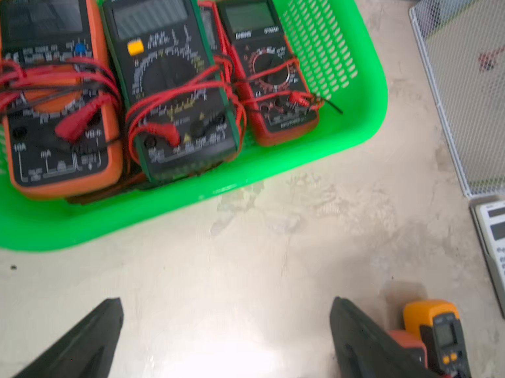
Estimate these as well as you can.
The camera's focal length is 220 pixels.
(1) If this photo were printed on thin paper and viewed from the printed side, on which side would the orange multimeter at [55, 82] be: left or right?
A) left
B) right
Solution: A
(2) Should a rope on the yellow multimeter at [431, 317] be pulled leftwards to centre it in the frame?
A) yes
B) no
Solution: A
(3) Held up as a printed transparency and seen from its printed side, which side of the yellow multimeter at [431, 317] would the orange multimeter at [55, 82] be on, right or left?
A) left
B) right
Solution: A
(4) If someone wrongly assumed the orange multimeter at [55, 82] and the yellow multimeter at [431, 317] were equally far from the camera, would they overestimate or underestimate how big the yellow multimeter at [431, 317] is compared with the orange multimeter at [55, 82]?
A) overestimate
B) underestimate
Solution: B
